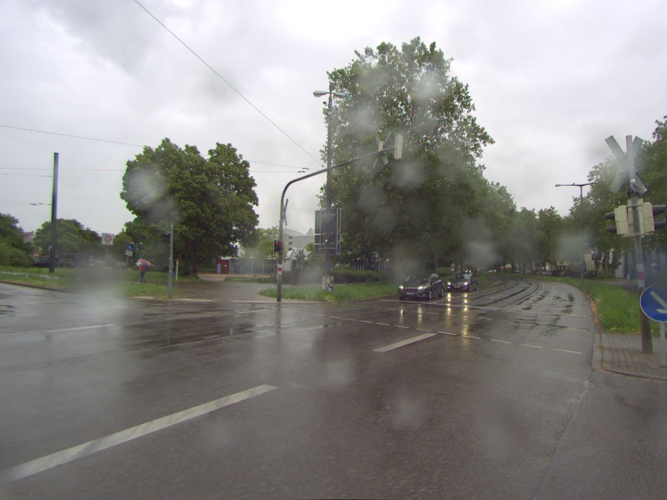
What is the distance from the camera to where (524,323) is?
7.27 metres

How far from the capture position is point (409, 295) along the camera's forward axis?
71.9 feet

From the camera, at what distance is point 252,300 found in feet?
59.1

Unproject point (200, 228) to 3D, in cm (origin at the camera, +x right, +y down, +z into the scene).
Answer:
(-1157, -178, 3627)

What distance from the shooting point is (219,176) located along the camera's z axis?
134 ft

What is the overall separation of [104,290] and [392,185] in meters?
17.4

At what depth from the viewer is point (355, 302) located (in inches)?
873

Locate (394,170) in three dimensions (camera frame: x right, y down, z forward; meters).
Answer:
(3.99, -4.92, 26.43)

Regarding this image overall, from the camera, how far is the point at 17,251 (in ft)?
186

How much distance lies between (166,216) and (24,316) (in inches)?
1097

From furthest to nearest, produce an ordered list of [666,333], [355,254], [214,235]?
[355,254]
[214,235]
[666,333]

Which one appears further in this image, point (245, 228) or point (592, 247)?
point (245, 228)

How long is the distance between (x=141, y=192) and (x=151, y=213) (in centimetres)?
428

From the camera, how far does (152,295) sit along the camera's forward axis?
19288mm

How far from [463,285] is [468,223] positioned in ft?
48.7

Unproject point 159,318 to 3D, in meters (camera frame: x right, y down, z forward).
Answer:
(-4.81, 1.84, 11.53)

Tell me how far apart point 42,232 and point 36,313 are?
7133 centimetres

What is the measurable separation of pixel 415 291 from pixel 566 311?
1473 cm

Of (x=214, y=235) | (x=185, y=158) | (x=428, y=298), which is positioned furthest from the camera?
(x=214, y=235)

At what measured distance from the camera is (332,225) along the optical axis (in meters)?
23.7

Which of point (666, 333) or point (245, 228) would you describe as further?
point (245, 228)

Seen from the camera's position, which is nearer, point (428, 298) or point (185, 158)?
point (428, 298)

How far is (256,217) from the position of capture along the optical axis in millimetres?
42067
